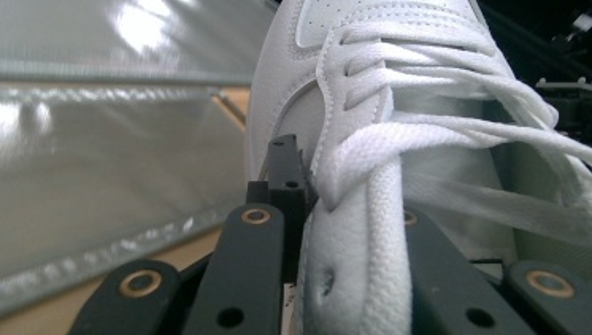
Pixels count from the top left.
So which is further, the spot at pixel [421, 86] or the spot at pixel [30, 119]? Reply in plain English.

The spot at pixel [30, 119] sits farther back.

What distance is the spot at pixel [330, 257] from the camera at? Reply in plain English.

Approximately 7.2 centimetres.

How far does the spot at pixel [330, 257] sit from the spot at pixel [421, 86]? Reply in plain English.

Somewhere around 6.1 centimetres.

Is the spot at pixel [434, 277] further away from the camera than the spot at pixel [175, 86]? (yes/no)

No

